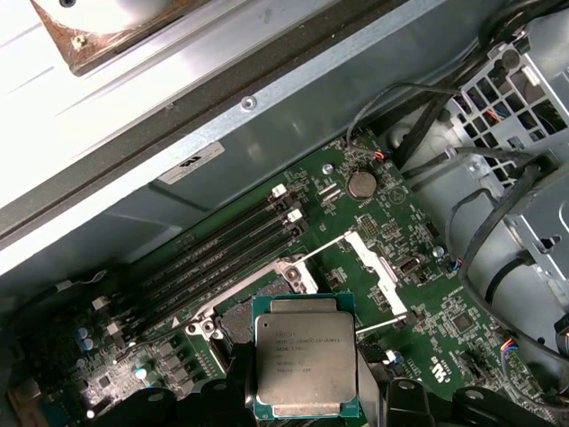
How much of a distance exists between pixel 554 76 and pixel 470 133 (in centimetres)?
8.2

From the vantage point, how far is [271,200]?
0.258 meters

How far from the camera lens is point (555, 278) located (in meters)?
0.181

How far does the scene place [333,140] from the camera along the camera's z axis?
0.265 m

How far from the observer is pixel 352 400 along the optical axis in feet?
0.479

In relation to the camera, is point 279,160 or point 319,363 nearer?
point 319,363

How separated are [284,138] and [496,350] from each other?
0.213 metres

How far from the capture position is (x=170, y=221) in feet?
0.733

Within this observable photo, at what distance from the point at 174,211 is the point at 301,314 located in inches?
4.02

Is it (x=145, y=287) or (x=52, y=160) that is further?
(x=52, y=160)

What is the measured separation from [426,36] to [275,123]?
0.089 m

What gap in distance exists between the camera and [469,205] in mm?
274

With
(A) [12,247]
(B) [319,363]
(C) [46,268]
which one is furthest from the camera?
(C) [46,268]

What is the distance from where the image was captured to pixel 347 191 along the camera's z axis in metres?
0.262

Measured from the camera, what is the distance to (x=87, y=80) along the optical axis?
29.5cm

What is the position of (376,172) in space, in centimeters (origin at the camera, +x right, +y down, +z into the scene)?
(6.8, -3.1, 26.5)

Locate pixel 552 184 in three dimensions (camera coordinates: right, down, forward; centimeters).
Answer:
(13.7, -1.5, 17.9)

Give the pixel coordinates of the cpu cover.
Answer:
[375, 264]
